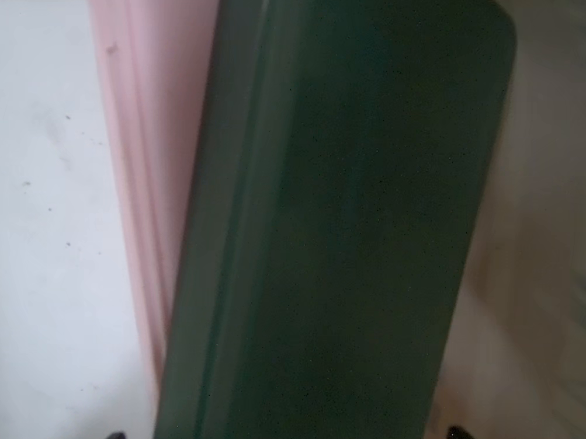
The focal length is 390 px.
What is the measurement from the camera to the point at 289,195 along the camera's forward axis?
70 millimetres

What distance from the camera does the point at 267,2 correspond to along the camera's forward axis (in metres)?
0.07

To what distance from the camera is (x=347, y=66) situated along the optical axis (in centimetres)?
7.5

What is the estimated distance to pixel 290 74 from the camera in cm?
6.9

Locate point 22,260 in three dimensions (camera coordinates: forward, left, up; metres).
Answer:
(0.146, 0.104, -0.015)

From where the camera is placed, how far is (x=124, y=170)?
0.08m

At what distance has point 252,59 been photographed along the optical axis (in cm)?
7.1

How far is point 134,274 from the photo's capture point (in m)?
0.09

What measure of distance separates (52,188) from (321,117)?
0.11 metres

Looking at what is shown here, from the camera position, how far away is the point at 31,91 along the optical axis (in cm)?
12.9

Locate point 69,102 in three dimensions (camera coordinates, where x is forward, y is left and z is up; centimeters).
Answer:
(12.6, 7.4, 3.6)

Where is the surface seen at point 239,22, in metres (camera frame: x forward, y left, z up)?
(0.075, 0.010, 0.035)

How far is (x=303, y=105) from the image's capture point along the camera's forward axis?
0.233 ft
